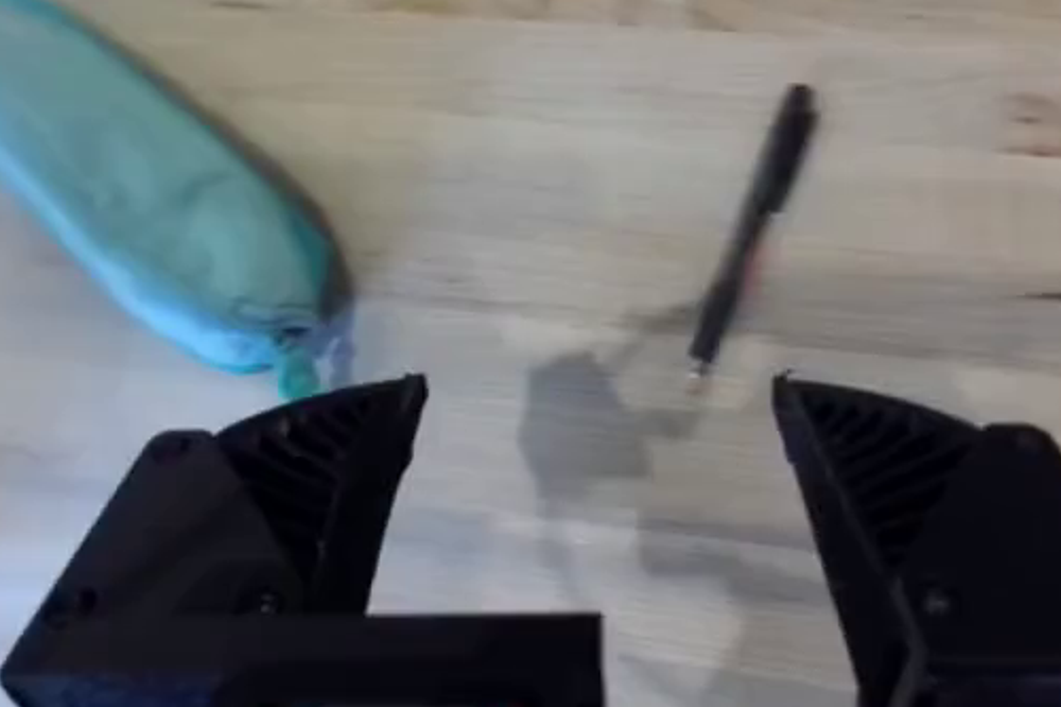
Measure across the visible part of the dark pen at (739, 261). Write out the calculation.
Actual size ~ 13.6 cm
Endpoints: (694, 376), (809, 87)
Apparent size = sqrt((809 - 694)**2 + (376 - 87)**2) = 311 px
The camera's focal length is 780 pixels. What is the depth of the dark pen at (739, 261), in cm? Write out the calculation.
Depth = focal length * actual size / apparent size = 780 * 13.6 / 311 = 34.1 cm
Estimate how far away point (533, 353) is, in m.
0.358
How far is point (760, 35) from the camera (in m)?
0.349
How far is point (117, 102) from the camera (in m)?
0.319
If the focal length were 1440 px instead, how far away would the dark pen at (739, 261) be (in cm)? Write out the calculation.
Depth = focal length * actual size / apparent size = 1440 * 13.6 / 311 = 63.0 cm
